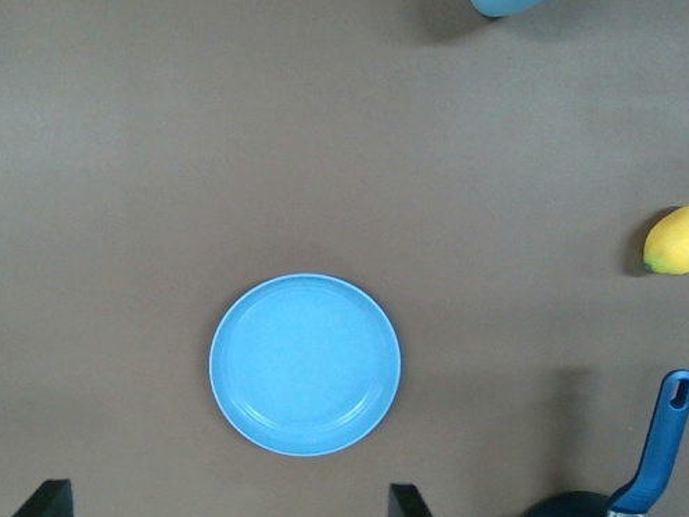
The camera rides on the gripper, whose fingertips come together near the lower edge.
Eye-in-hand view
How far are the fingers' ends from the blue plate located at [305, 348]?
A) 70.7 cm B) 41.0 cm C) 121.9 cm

B) 41.0 cm

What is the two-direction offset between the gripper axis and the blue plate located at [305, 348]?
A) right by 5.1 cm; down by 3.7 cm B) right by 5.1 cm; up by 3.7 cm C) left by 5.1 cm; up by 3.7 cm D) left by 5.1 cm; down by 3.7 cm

A) right by 5.1 cm; down by 3.7 cm

